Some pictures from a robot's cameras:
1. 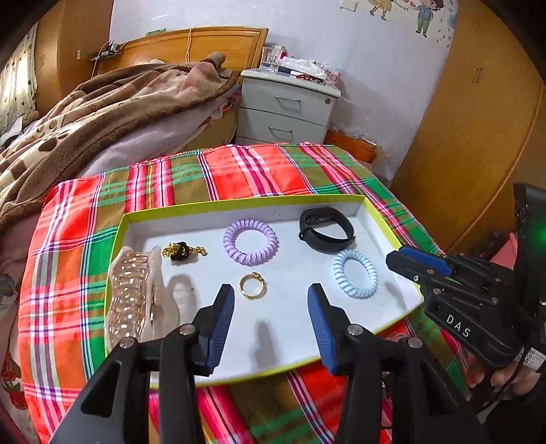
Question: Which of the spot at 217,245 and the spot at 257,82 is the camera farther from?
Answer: the spot at 257,82

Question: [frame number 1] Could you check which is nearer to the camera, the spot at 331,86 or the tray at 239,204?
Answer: the tray at 239,204

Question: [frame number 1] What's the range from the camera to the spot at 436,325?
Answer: 17.8 centimetres

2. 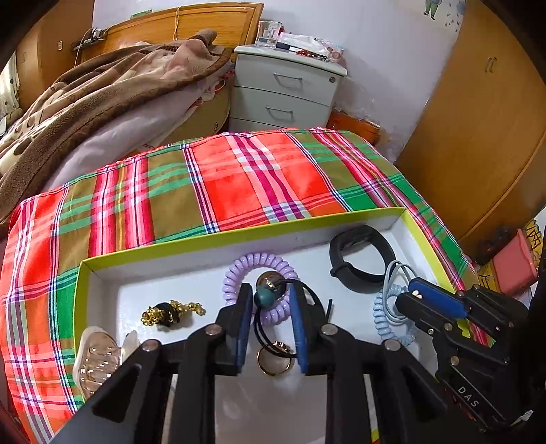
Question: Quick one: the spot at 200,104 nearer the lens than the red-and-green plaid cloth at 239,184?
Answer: no

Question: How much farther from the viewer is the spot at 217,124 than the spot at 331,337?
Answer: 62.3 centimetres

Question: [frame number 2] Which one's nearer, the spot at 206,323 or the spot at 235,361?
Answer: the spot at 235,361

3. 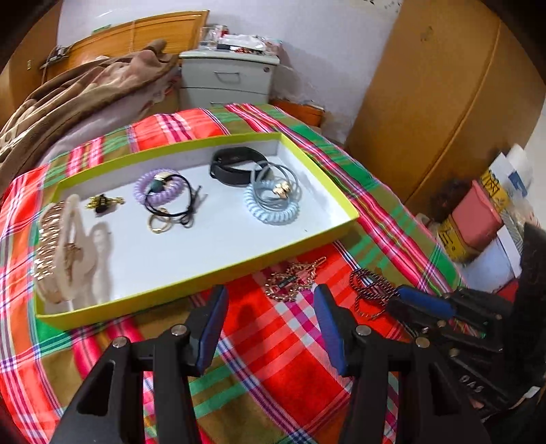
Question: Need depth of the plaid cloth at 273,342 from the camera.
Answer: 13.2 centimetres

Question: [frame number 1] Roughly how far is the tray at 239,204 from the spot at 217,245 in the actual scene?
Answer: 4.5 centimetres

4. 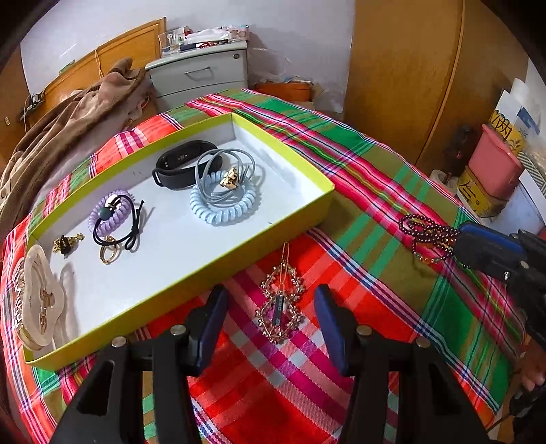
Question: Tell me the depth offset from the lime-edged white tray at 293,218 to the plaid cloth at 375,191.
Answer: 5.4 centimetres

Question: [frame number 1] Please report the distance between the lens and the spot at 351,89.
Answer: 95.2 centimetres

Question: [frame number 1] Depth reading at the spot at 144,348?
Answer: 6.7 centimetres

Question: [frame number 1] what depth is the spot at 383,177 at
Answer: 129.5 centimetres

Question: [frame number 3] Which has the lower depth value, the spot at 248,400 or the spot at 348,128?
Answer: the spot at 248,400

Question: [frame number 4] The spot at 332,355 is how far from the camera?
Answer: 7.7 centimetres

